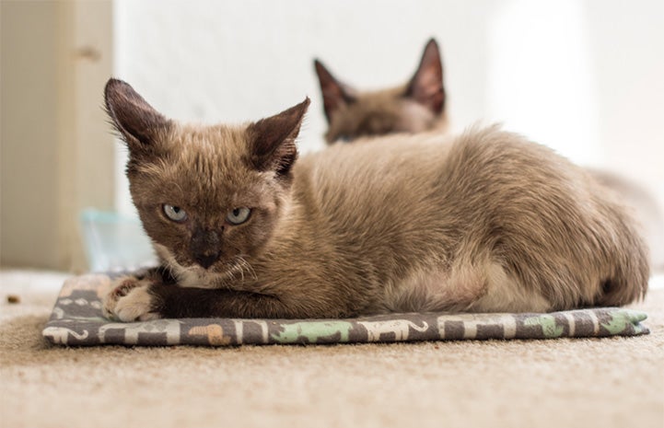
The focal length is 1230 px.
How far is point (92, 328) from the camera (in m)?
0.644
